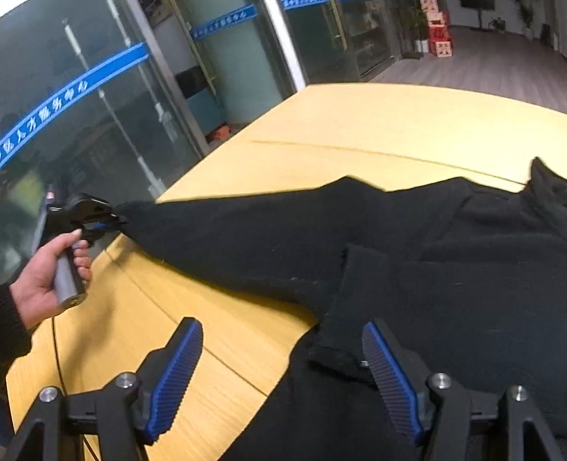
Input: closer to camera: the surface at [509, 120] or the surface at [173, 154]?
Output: Should be the surface at [509, 120].
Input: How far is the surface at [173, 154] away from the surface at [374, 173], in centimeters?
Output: ~163.1 centimetres
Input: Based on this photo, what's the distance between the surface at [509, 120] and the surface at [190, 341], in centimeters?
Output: Straight line: 76.0 centimetres.
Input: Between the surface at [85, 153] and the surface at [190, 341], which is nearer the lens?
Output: The surface at [190, 341] is nearer.
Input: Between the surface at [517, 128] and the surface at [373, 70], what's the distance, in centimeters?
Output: They're about 372.2 centimetres apart.
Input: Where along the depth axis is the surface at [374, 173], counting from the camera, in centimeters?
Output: Close to 48.0 centimetres.
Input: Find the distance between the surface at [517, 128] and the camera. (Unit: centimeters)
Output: Roughly 45.8 centimetres from the viewpoint.
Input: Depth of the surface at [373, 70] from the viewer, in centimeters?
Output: About 347.8 centimetres from the camera.
